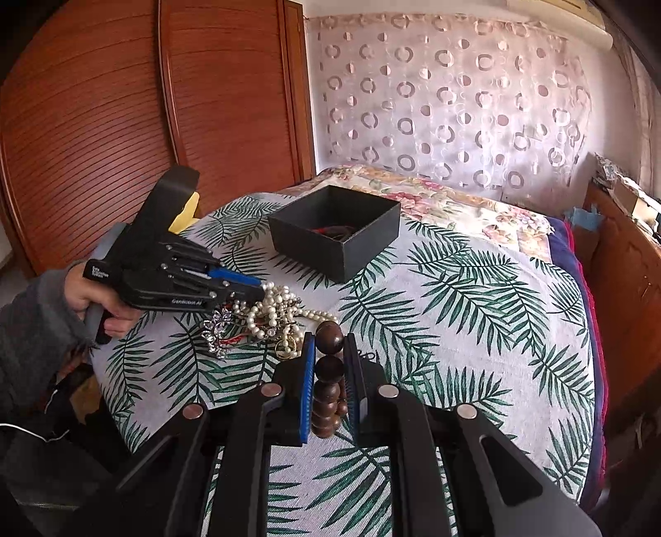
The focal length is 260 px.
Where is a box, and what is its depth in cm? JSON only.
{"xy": [329, 205], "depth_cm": 39.5}
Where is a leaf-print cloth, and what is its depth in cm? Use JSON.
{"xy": [462, 317], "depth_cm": 23.4}
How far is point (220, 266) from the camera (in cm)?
25.9
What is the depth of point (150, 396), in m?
0.184
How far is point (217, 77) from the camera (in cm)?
74.4
